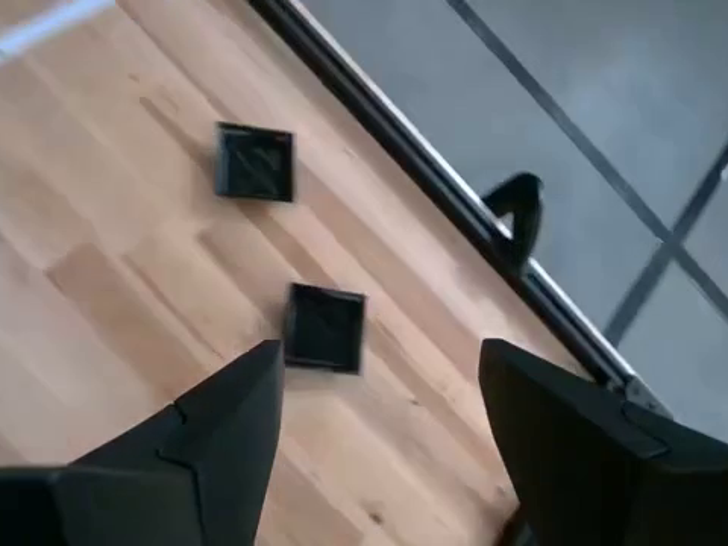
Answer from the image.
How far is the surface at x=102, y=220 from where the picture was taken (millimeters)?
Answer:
341
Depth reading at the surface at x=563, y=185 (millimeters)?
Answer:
1764
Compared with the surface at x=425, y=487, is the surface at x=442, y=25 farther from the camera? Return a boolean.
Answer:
True
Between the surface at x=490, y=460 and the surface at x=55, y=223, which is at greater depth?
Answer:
surface at x=490, y=460
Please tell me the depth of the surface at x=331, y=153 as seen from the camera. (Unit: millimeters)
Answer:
426
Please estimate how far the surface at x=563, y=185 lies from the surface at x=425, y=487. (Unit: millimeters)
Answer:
1605
